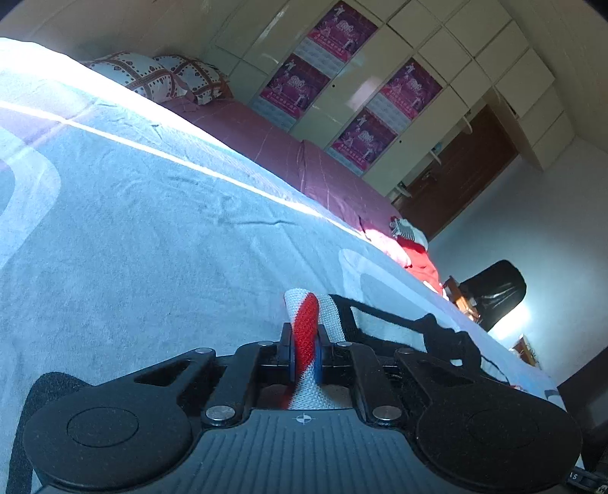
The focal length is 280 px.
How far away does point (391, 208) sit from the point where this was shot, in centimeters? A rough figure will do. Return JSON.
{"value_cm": 192}
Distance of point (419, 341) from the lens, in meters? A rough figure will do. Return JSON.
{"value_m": 0.24}
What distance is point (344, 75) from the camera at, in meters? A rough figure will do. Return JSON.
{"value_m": 1.95}
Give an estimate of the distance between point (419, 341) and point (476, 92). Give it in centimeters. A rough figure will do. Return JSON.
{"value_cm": 279}
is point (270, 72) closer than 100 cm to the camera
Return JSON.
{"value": false}
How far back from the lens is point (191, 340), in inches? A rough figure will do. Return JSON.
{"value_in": 4}
